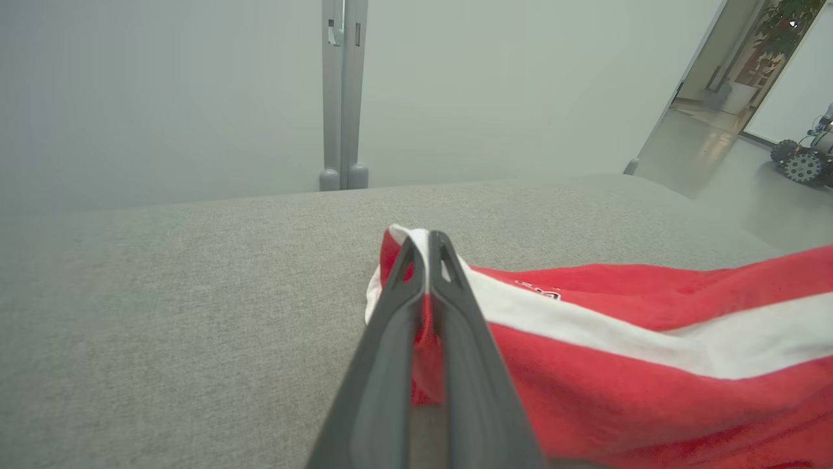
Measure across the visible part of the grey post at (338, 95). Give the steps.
Real size ≈ 7.0 cm
Edges: (323, 95), (361, 95)
Size in pixels = 361 - 323 = 38 px
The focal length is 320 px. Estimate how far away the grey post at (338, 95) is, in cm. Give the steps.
Distance = focal length · real size / size in pixels = 320 · 7.0 / 38 = 58.9 cm
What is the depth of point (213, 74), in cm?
47.2
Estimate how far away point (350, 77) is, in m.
0.57
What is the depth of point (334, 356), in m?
0.18
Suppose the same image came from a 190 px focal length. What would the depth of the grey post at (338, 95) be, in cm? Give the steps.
Distance = focal length · real size / size in pixels = 190 · 7.0 / 38 = 35.0 cm
